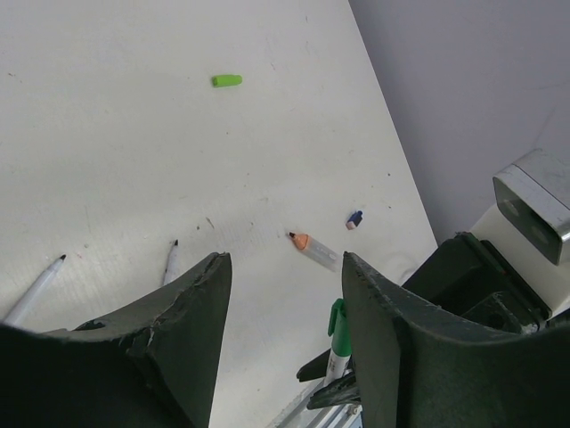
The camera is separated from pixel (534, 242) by 6.6 in.
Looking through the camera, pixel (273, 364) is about 15.9 in away.
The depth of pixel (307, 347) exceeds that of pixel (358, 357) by 13.0 in.
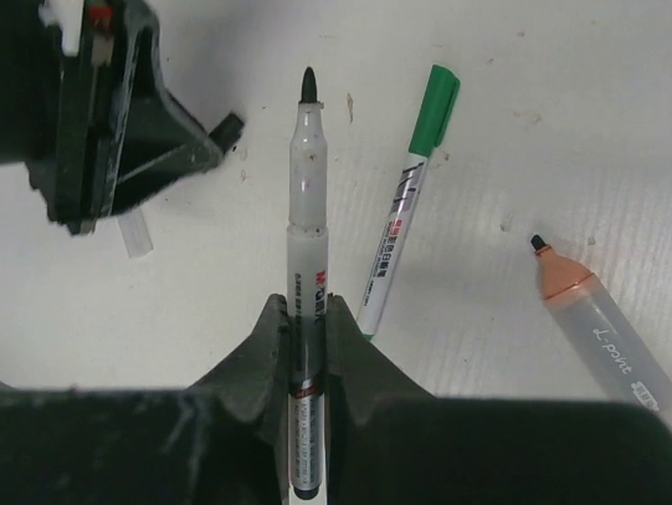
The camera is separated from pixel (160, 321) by 12.0 in.
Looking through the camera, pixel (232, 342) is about 11.2 in away.
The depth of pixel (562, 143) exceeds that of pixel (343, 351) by 4.7 in.
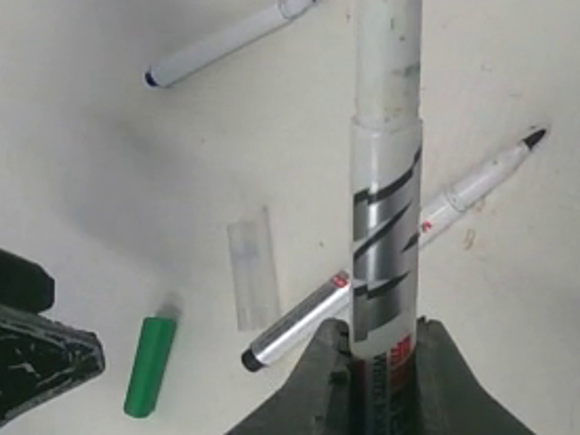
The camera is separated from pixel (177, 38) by 13.4 in.
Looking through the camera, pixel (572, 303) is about 9.1 in away.
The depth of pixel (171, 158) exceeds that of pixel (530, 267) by 3.8 in.
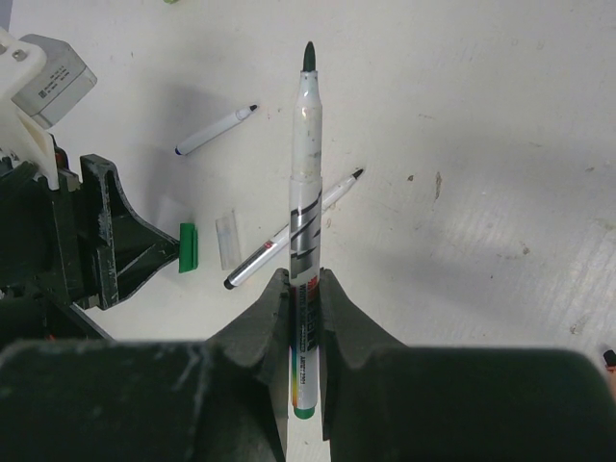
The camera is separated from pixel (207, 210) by 12.0 in.
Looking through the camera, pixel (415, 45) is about 8.6 in away.
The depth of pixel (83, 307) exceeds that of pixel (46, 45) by 1.8 in.
